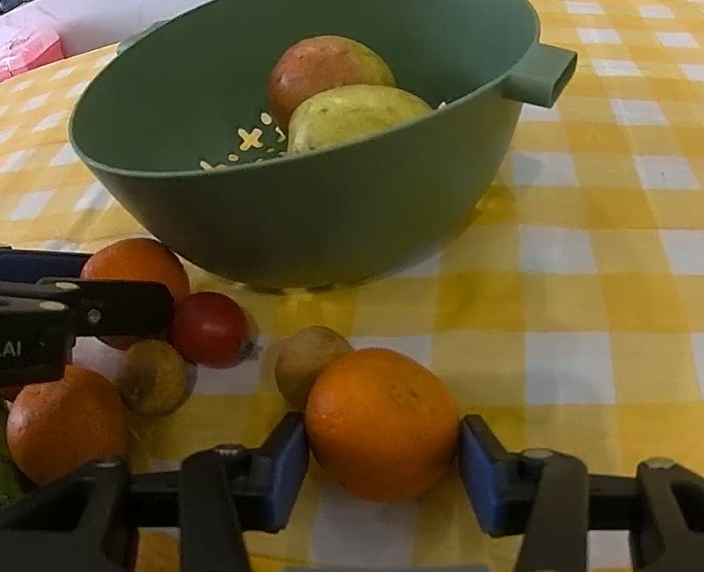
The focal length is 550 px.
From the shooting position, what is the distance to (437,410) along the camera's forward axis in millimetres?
133

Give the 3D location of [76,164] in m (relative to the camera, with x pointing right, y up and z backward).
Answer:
(-0.190, 0.084, -0.346)

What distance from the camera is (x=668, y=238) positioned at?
20.7 centimetres

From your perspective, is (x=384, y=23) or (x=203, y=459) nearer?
(x=203, y=459)

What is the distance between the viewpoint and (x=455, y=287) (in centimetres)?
21.0

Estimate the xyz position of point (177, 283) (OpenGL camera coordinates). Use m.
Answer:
(-0.066, 0.001, -0.206)

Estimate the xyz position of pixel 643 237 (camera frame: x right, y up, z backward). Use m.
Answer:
(0.121, 0.021, -0.210)

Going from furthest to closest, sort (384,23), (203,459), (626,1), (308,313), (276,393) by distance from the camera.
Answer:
(626,1) → (384,23) → (308,313) → (276,393) → (203,459)

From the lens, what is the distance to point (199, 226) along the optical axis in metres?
0.175

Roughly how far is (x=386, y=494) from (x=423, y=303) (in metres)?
0.091

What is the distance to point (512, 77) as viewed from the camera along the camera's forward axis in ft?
0.516

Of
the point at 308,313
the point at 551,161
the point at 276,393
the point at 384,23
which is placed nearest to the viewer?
the point at 276,393

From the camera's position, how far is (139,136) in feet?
0.811

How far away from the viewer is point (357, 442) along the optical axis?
127 mm

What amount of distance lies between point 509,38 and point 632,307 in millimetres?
123

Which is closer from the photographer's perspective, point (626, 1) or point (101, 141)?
point (101, 141)

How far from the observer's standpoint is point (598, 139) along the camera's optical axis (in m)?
0.261

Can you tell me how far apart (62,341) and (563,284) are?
0.171m

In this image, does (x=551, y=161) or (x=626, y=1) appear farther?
(x=626, y=1)

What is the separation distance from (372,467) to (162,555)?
0.234 ft

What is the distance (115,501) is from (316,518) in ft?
0.304

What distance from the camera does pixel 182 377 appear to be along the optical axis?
193mm

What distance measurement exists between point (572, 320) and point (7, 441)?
0.674ft
